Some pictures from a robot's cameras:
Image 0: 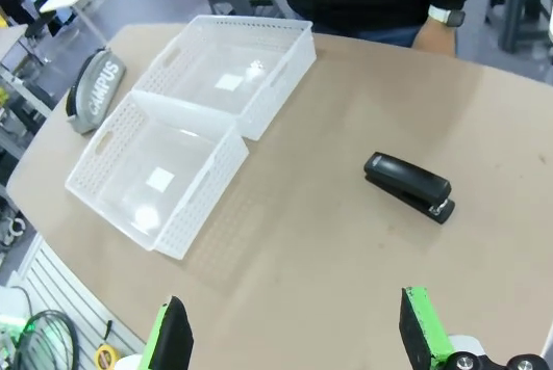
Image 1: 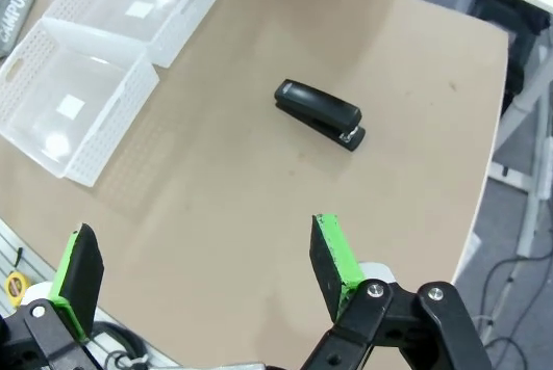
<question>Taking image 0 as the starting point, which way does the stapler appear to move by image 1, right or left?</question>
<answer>Left</answer>
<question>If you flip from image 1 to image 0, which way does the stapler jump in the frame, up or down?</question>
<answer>Down</answer>
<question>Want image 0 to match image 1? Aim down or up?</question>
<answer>Down</answer>
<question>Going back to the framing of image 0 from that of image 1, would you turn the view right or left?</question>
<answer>Left</answer>
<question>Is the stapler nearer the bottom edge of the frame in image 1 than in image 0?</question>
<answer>No</answer>
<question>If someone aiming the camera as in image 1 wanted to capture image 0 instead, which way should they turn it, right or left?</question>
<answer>Left</answer>
